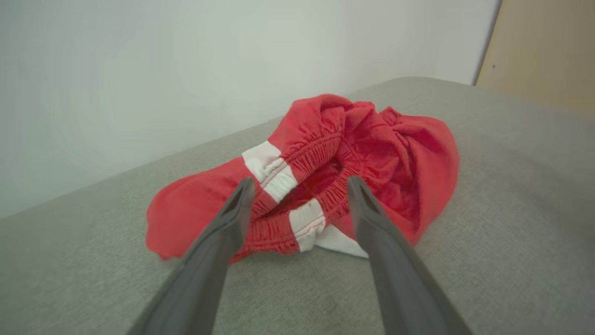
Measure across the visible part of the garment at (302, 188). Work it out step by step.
Physical size: about 10.9 cm
Opposite edges: (298, 100), (305, 251)
Size in the image = sqrt((305 - 298)^2 + (251 - 100)^2) = 151 px
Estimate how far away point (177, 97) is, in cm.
43.5
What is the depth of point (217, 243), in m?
0.074
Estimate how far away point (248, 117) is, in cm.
54.0
